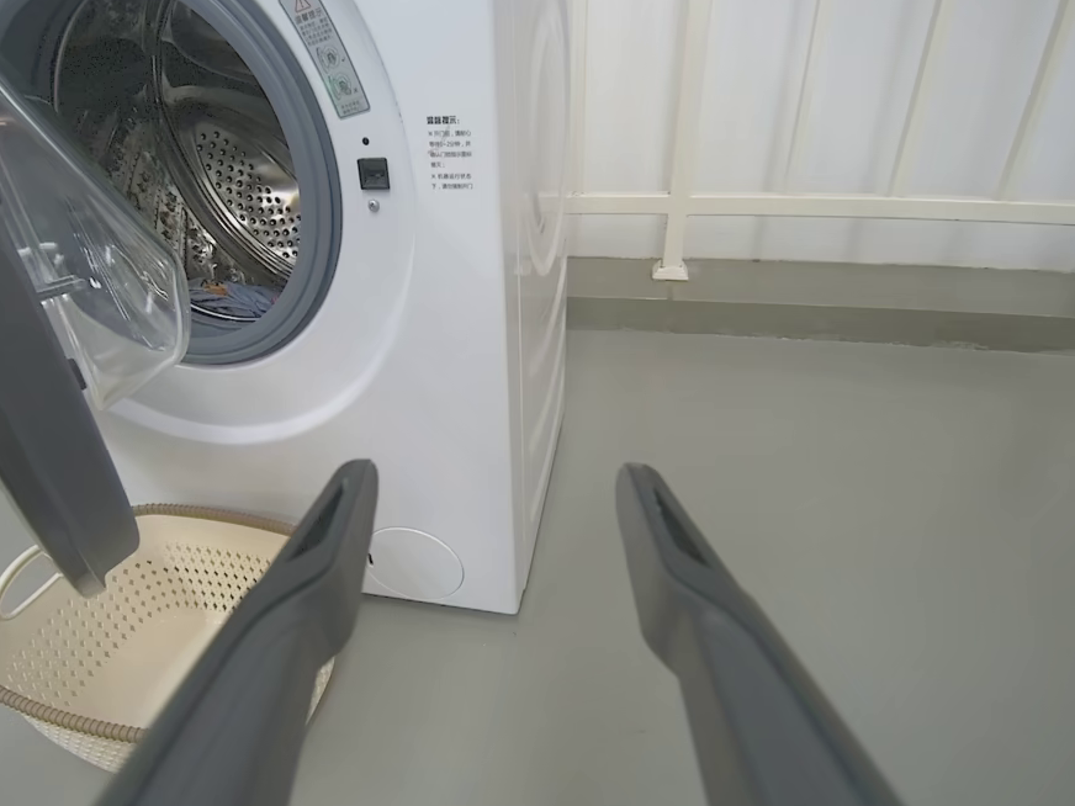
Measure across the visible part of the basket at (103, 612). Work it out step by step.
True span ≈ 21.4 cm
Edges: (25, 718), (182, 506)
Span in pixels = √((182 - 25)² + (718 - 506)²) = 264 px
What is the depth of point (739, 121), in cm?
104.0
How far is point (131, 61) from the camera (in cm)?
60.9
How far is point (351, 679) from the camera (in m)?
0.555
